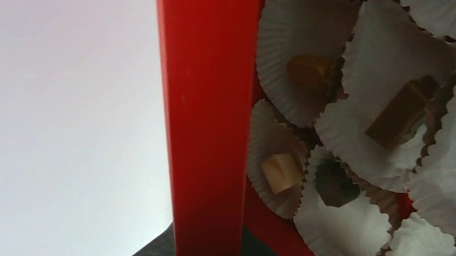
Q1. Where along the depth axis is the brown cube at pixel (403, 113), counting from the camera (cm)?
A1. roughly 17cm

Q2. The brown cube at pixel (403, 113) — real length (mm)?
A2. roughly 42mm

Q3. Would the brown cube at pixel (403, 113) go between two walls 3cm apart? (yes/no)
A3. yes

